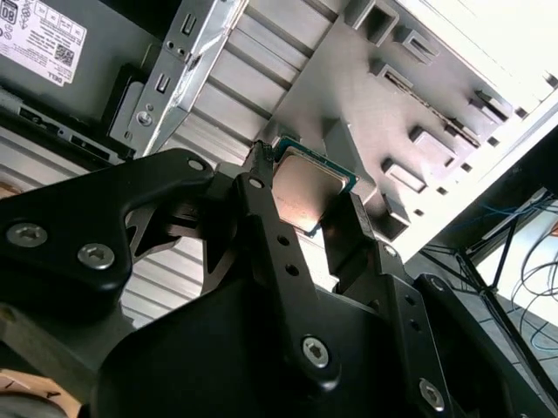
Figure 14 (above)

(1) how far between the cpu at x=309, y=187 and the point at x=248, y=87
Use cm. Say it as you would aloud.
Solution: Twenty-six centimetres
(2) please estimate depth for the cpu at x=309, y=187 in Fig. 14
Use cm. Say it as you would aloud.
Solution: Fifteen centimetres
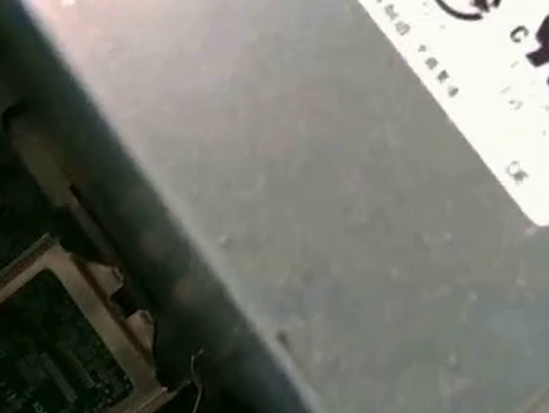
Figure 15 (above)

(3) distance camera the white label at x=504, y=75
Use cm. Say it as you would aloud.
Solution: Five centimetres
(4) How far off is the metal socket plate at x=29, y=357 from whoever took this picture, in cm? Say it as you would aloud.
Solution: Seventeen centimetres
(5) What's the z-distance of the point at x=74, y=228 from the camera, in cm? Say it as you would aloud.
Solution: Eighteen centimetres
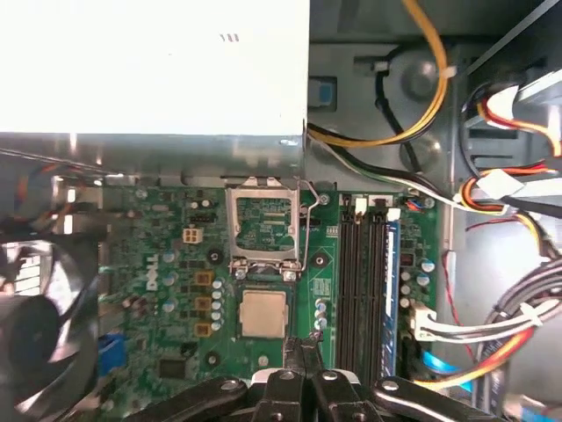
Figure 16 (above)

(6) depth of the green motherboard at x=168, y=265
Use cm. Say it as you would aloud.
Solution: Twenty-five centimetres
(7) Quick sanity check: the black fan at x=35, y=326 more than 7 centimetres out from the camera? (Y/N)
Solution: Y
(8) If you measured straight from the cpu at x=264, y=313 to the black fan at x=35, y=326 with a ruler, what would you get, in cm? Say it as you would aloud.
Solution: Thirteen centimetres
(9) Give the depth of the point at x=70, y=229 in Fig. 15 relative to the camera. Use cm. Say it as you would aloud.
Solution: Eighteen centimetres
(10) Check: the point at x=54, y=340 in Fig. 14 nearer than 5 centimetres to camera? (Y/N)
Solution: N
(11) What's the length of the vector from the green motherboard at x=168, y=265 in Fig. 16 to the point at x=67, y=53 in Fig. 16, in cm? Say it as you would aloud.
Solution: Seventeen centimetres
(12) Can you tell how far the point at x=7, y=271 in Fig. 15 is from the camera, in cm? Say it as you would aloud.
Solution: Sixteen centimetres
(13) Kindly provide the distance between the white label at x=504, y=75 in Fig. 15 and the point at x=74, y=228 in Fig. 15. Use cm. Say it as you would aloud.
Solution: Fifteen centimetres
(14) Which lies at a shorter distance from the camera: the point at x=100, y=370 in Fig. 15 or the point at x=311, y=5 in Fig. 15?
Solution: The point at x=311, y=5 in Fig. 15
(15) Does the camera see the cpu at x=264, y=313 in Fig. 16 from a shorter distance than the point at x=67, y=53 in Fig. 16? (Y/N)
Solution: N
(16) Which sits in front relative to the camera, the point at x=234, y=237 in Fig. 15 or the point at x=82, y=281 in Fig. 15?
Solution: The point at x=234, y=237 in Fig. 15
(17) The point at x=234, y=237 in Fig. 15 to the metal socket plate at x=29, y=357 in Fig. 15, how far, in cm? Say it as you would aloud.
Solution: Fifteen centimetres
